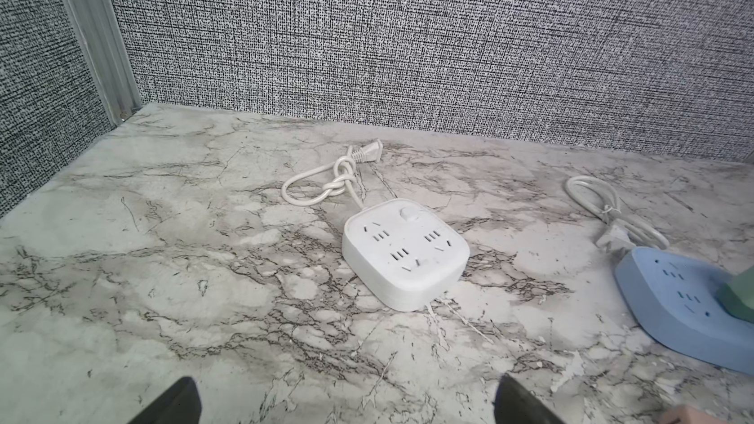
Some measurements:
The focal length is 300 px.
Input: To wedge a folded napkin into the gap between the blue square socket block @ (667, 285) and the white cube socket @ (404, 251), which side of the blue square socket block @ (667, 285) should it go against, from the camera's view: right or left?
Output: Left
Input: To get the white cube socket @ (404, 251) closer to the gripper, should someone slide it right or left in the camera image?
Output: Left
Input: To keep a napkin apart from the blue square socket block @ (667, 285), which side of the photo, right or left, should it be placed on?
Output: Left
